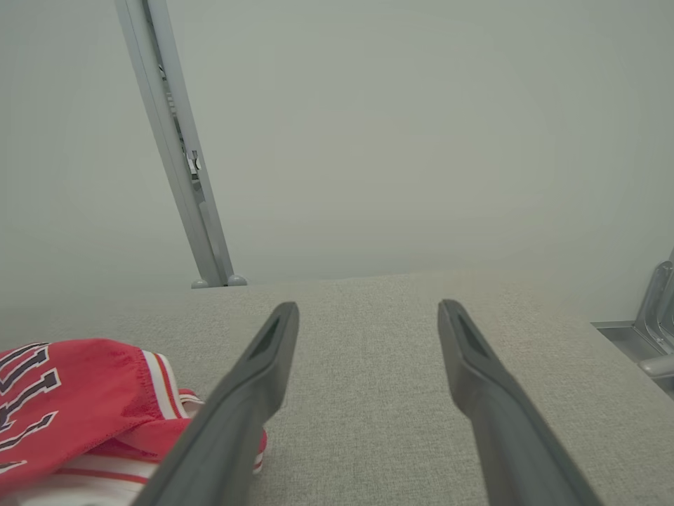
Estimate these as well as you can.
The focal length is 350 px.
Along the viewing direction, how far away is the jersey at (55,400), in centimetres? Approx. 21.1 centimetres.
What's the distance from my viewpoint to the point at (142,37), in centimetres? Approx. 56.3 centimetres.
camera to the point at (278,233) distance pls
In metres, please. Approx. 0.710 metres.
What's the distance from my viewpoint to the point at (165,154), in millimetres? Approx. 643 millimetres.
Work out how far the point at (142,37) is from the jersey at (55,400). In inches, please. Approx. 22.5 inches.
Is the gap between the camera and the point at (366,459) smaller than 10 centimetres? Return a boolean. False
